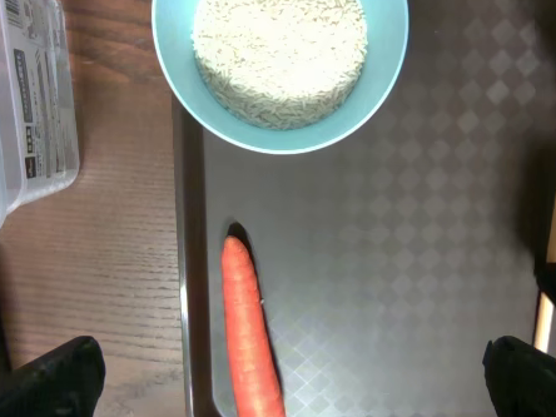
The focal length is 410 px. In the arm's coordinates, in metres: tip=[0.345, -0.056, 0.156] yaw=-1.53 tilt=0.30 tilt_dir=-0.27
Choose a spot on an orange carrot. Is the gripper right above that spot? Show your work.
Orange carrot: pixel (257, 385)
Spot straight below the gripper: (271, 223)
Error right in the picture: about -0.009 m
Error up in the picture: about -0.098 m
Picture right, in the arm's axes = (cos(yaw), sin(yaw)) = (cos(-1.53), sin(-1.53)) = (0.041, -0.999)
Picture up, in the arm's axes = (-sin(yaw), cos(yaw)) = (0.999, 0.041)
Move = error right * picture right + error up * picture up = -0.009 * (0.041, -0.999) + (-0.098) * (0.999, 0.041) = (-0.098, 0.005) m
Goal = tip + move = (0.345, -0.056) + (-0.098, 0.005) = (0.247, -0.051) m
Distance to move = sqrt((-0.098)^2 + 0.005^2) = 0.098 m
Lined up (within 0.02 m)? 0.098 >= 0.02, so no
